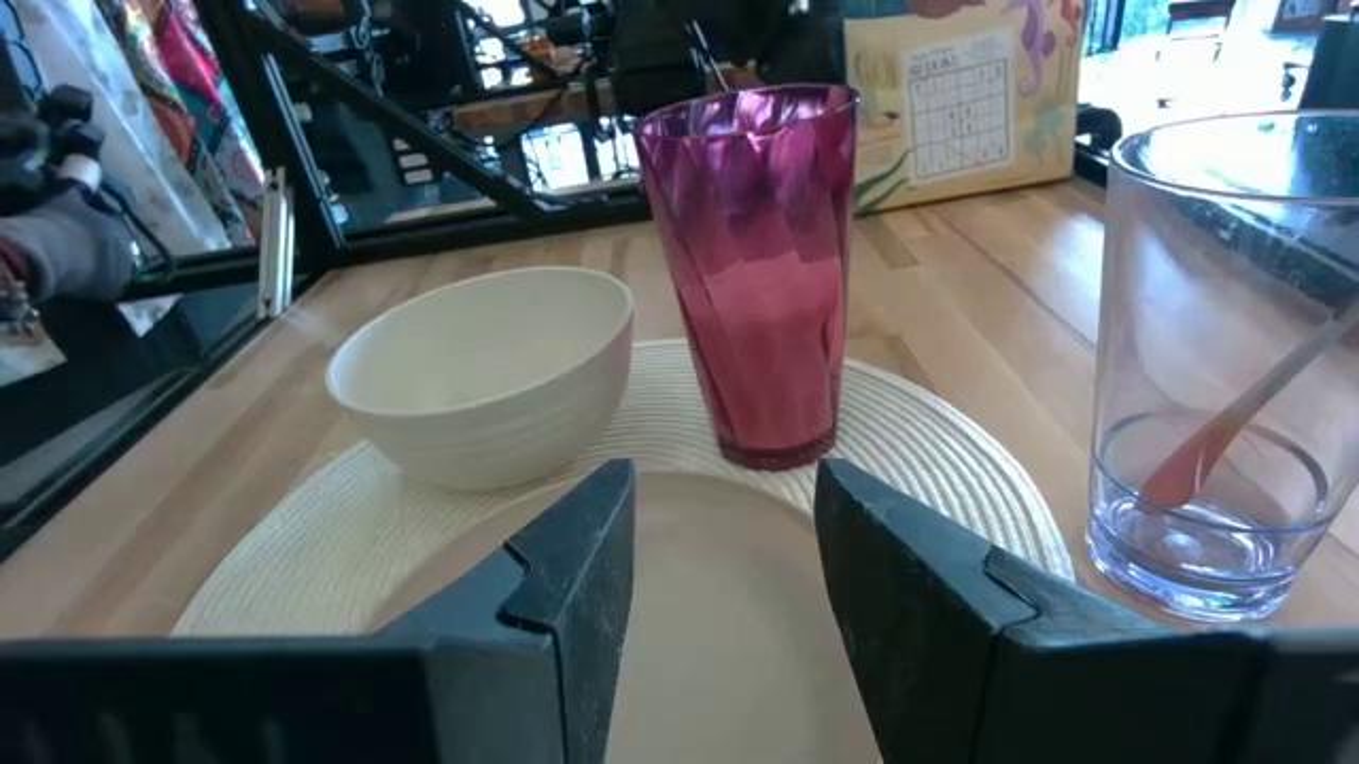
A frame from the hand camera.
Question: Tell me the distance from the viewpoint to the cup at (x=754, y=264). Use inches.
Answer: 10.5

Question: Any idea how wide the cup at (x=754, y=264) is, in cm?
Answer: 7.3

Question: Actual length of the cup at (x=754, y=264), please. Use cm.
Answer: 17.0

